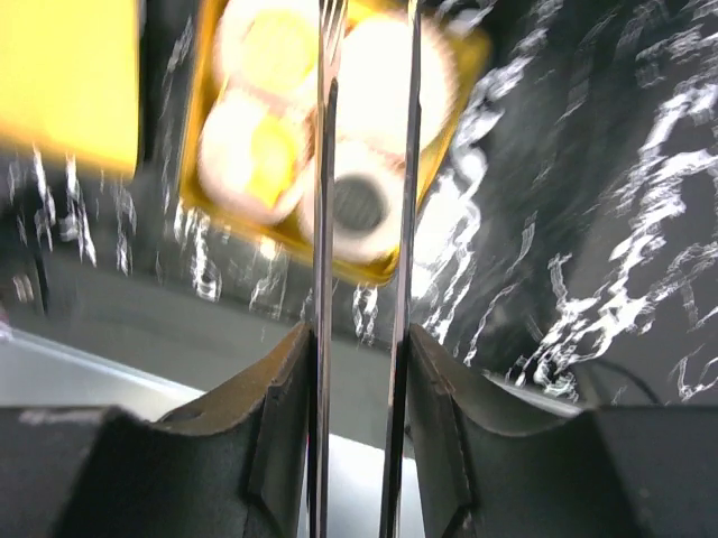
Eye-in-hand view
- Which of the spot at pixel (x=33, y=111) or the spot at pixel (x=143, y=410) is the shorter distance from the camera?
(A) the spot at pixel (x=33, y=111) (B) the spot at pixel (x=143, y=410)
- A
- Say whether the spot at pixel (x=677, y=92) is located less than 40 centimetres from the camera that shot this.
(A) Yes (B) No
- A
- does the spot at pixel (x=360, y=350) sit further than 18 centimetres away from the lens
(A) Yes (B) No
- A
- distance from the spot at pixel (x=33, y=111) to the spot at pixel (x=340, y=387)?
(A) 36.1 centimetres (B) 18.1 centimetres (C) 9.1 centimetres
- A
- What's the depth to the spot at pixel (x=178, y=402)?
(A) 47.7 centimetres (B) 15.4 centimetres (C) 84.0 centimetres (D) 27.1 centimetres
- A
